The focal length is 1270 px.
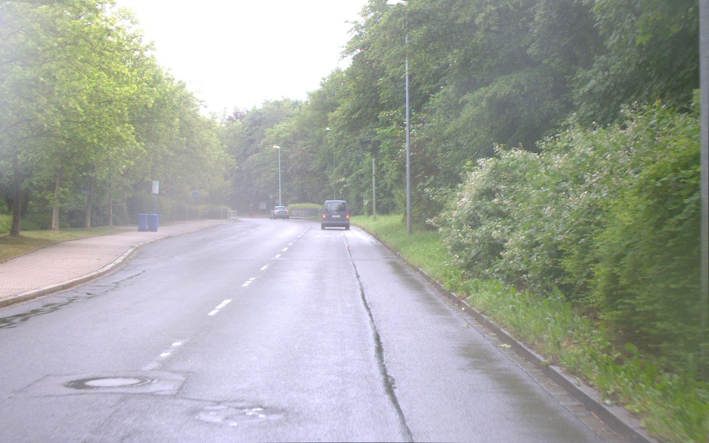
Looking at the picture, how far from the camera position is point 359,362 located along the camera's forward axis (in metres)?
12.2

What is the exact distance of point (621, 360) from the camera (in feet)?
35.0

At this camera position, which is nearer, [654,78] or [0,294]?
[0,294]

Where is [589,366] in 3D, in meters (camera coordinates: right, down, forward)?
(1.97, 1.23, 10.49)

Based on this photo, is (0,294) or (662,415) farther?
(0,294)

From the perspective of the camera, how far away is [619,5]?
955 inches

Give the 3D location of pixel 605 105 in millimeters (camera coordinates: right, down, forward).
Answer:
(6216, -2738, 31079)

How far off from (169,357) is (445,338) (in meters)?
3.58

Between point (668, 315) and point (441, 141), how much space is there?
36.3 metres

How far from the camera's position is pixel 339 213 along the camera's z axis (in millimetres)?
77478

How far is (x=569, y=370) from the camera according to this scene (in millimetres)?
10855

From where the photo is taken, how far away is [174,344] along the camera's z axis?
13.6 m

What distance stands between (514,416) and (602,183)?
570 cm

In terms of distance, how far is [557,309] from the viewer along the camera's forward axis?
1416 cm

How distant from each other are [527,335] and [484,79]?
28.3 m

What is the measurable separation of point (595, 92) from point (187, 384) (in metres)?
22.2

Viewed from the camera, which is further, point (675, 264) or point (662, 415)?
point (675, 264)

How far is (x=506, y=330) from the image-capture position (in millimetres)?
14682

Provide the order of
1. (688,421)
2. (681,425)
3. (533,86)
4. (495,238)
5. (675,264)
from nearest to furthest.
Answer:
(688,421) < (681,425) < (675,264) < (495,238) < (533,86)

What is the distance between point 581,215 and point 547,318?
1.92 meters

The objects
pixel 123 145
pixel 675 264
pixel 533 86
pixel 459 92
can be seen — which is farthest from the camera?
pixel 123 145

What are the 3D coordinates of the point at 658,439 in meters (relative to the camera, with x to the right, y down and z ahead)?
(1.80, 1.30, 7.46)

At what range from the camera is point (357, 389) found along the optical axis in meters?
10.3
